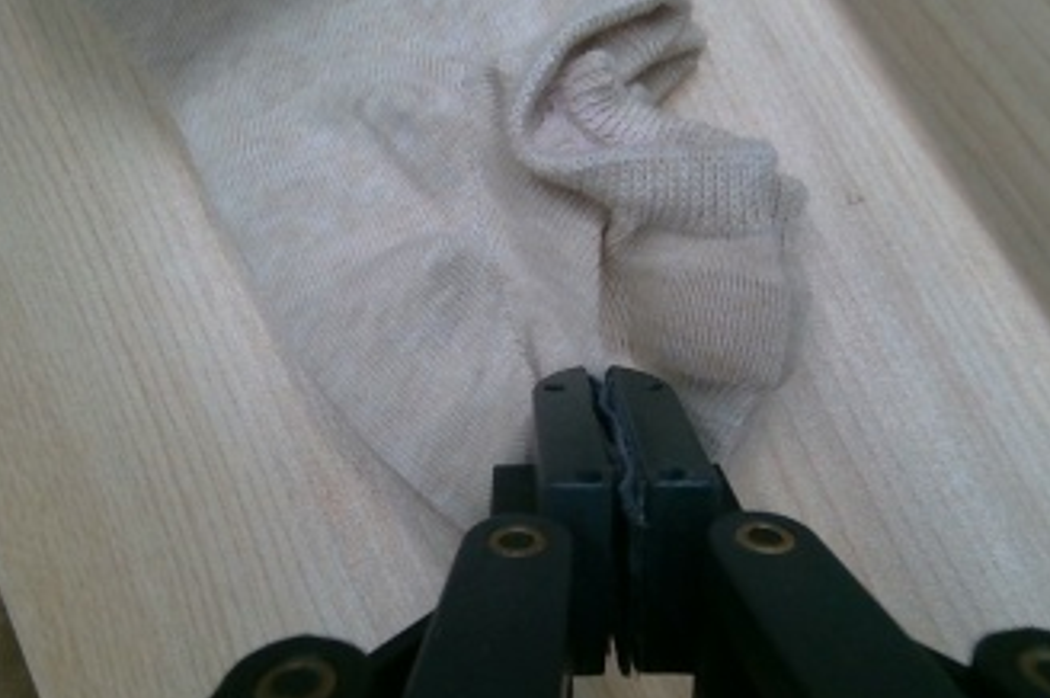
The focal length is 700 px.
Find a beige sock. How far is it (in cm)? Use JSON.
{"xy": [500, 228], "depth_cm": 11.8}
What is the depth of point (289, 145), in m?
0.125
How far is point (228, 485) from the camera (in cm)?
11.7
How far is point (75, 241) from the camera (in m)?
0.125
